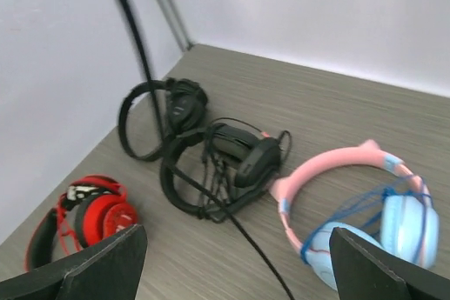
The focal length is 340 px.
Q1. Tapping the headphones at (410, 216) on its left edge sends it which way, away from the centre or toward the centre of the image?
A1. Away from the centre

Q2. To bring the headband within the gripper's grasp, should the gripper travel toward the camera image's left side?
A2. No

Q3. Which thirds line would the headphones have to cross the centre of the frame to reach: left or right?
A3. Left

